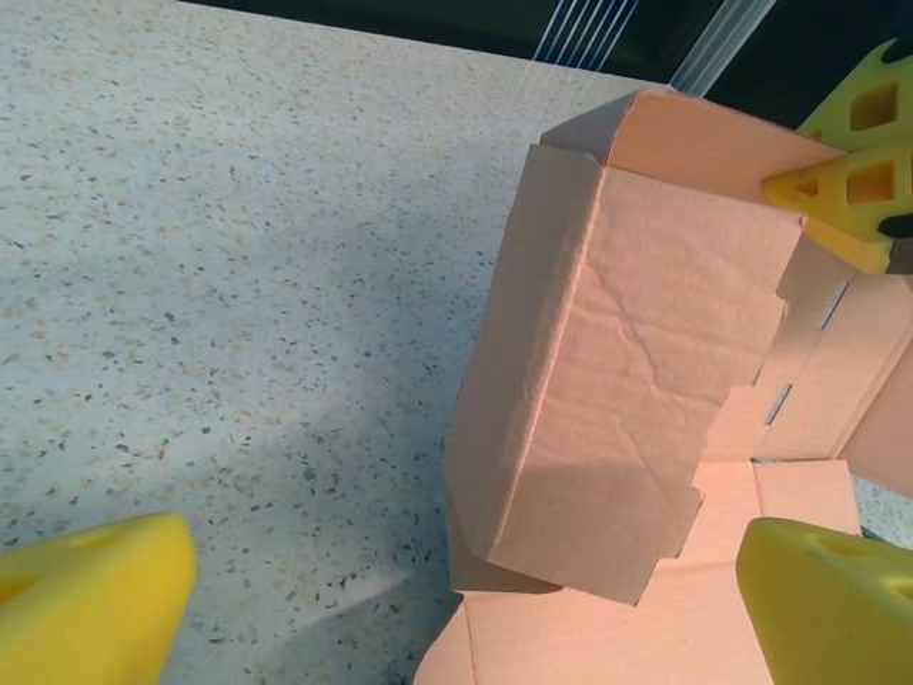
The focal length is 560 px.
Distance from the claw tips to the box seen at <671, 338> is estimated at 6.2 cm.
